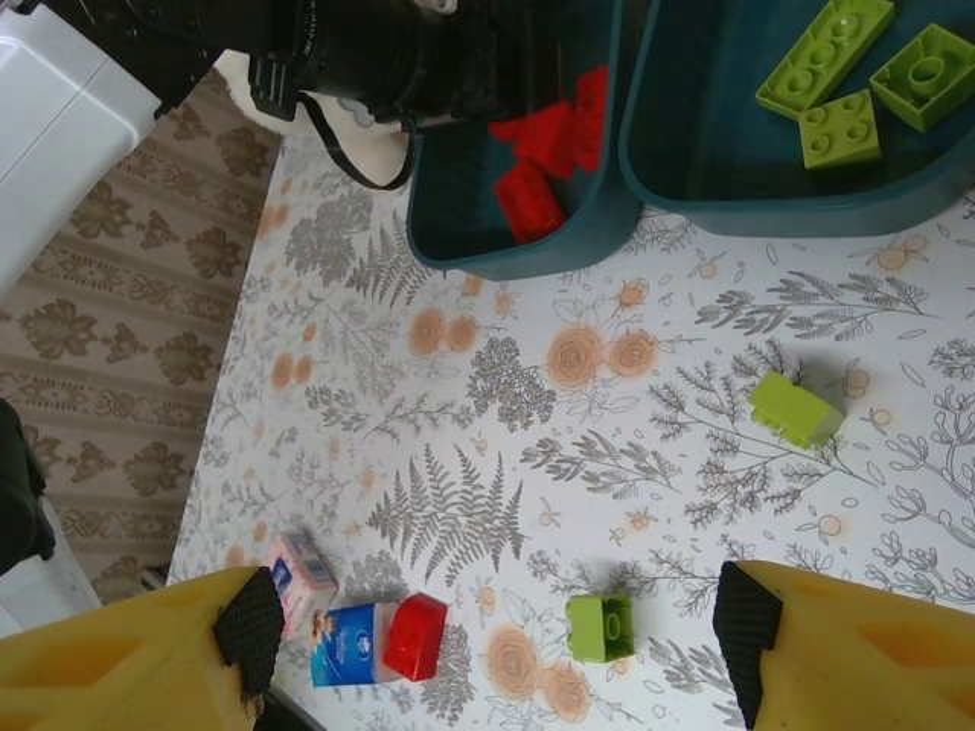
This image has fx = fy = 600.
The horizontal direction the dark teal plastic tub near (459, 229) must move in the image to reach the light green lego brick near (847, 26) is right.
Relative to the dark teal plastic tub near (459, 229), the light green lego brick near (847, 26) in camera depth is closer.
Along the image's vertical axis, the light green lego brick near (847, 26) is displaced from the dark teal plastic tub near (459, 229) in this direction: up.
